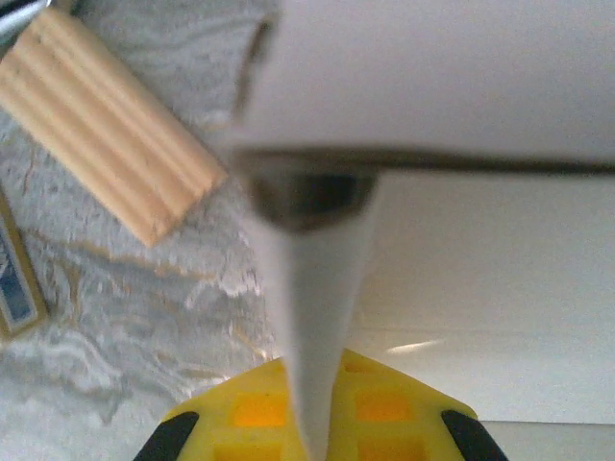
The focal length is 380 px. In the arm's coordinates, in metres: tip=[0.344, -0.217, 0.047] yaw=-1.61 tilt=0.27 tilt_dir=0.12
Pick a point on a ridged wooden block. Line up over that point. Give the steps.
Ridged wooden block: pixel (67, 90)
Going straight down, the gripper lands at: (321, 322)
Offset right in the image ≈ -0.065 m
Offset up in the image ≈ 0.070 m
Image right, in the arm's axes = (cos(yaw), sin(yaw)) = (cos(-1.61), sin(-1.61)) = (-0.039, -0.999)
Image up, in the arm's axes = (-sin(yaw), cos(yaw)) = (0.999, -0.039)
Move = offset right * image right + offset up * image up = -0.065 * (-0.039, -0.999) + 0.070 * (0.999, -0.039) = (0.072, 0.062) m
Target = tip + move = (0.344, -0.217) + (0.072, 0.062) = (0.416, -0.155) m
Length of the move = sqrt(0.072^2 + 0.062^2) = 0.095 m
Lined up before the move (within 0.02 m)? 0.095 >= 0.02, so no
